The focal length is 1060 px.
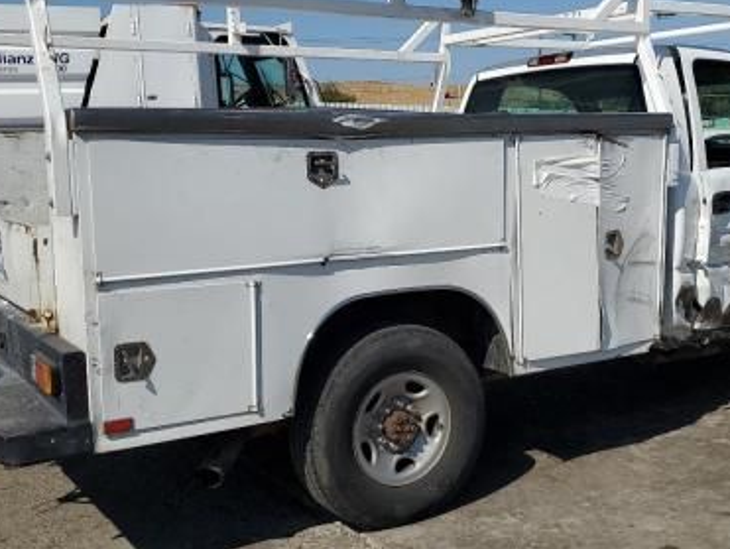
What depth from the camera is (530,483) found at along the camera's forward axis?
4.98 meters

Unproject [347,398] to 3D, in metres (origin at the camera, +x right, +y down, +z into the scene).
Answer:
(-0.07, 0.49, 4.18)

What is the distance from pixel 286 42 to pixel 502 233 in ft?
20.1

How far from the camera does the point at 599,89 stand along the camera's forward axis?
18.1 feet

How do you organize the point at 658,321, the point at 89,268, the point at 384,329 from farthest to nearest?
1. the point at 658,321
2. the point at 384,329
3. the point at 89,268

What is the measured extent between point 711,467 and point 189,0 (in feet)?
10.7

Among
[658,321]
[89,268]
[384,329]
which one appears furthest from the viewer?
[658,321]

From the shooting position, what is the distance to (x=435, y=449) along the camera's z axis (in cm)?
453

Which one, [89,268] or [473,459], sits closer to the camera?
[89,268]

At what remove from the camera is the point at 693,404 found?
6.22m

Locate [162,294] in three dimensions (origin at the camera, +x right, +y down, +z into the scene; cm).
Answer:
(-70, 7, 373)

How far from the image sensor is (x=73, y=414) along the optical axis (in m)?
3.70

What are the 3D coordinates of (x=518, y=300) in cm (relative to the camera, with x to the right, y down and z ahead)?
(67, 11, 454)

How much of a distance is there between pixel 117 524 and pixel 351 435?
3.91ft

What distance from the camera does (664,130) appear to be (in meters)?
4.91

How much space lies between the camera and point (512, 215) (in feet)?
14.7

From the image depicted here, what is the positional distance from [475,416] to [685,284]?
54.6 inches

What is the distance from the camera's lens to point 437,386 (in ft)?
14.6

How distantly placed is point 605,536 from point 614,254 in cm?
130

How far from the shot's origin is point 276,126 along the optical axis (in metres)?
3.85

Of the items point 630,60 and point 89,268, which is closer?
point 89,268

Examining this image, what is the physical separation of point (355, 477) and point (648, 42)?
265 cm

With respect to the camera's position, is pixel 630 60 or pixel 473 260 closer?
pixel 473 260
